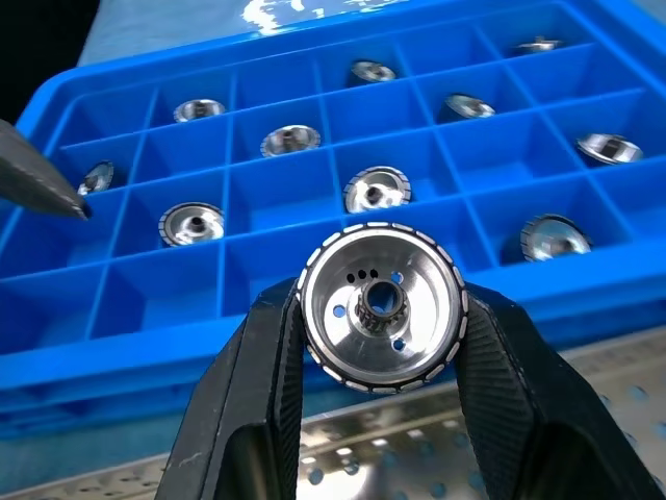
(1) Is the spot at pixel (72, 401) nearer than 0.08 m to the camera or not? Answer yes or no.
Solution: no
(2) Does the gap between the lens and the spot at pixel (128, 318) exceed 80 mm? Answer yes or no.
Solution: yes
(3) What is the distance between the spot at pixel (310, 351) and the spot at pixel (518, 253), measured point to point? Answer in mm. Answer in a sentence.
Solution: The distance of the spot at pixel (310, 351) from the spot at pixel (518, 253) is about 116 mm.
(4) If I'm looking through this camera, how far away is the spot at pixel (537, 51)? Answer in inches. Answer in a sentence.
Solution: The camera sees the spot at pixel (537, 51) at a depth of 9.5 in.
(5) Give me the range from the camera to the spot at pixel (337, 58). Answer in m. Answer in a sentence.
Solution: From the lens, the spot at pixel (337, 58) is about 0.249 m away.
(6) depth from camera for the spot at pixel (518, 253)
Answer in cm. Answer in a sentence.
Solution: From where the picture was taken, the spot at pixel (518, 253) is about 16.8 cm away.
